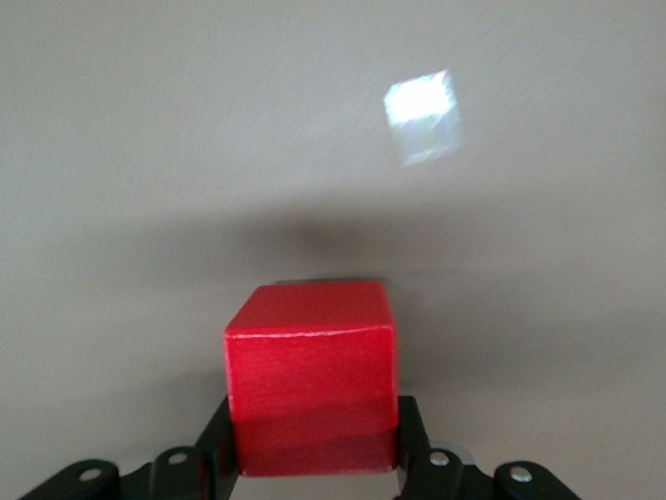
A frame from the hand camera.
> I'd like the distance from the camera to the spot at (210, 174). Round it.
17 cm.
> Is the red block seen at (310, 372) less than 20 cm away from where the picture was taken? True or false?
True.
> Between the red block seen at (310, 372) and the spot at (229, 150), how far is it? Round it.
9 cm.
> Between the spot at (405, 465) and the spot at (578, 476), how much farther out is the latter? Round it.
7 cm.
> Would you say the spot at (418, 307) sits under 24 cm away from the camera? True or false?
True.
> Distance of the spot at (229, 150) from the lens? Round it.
17 cm.
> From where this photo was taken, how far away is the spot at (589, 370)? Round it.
18 cm.
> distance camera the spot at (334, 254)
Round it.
18 cm.
